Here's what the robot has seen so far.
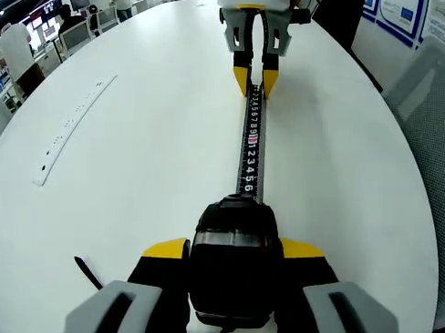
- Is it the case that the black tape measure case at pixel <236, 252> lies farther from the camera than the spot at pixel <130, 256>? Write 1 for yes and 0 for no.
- 0
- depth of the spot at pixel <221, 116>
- I'd estimate 0.246 meters.
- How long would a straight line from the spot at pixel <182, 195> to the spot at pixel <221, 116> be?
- Roughly 0.119 meters in a straight line.
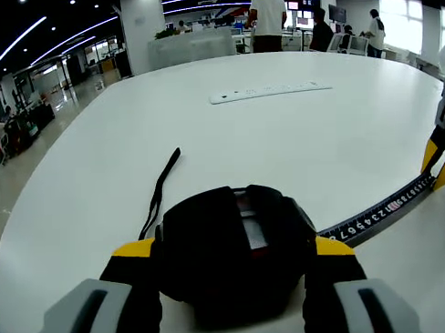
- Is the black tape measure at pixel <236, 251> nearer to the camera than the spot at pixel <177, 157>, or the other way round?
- It looks like the black tape measure at pixel <236, 251> is nearer.
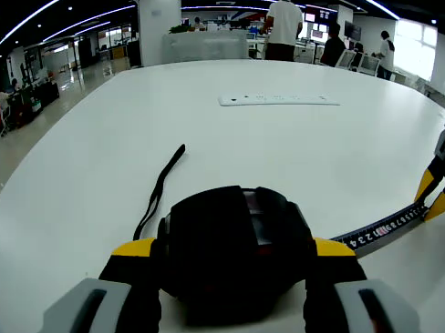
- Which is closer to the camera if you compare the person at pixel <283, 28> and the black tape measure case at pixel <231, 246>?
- The black tape measure case is nearer.
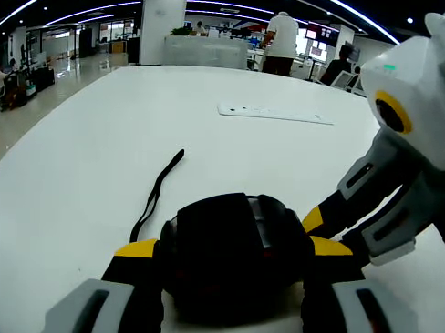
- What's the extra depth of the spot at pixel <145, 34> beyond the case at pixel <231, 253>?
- Around 3.765 meters, I think.
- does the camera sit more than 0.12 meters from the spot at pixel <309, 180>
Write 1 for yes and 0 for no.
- 1
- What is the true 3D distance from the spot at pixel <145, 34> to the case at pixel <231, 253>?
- ~5.505 meters
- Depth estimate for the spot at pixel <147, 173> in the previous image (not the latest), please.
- The camera is 0.216 meters from the spot at pixel <147, 173> in the previous image (not the latest).
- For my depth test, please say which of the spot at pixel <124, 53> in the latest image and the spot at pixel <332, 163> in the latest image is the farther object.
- That's the spot at pixel <124, 53> in the latest image.
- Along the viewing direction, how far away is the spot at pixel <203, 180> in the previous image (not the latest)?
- 0.208 meters from the camera.
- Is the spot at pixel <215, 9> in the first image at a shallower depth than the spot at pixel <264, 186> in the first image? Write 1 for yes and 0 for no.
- 0
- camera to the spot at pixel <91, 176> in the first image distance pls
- I'd estimate 0.208 meters.
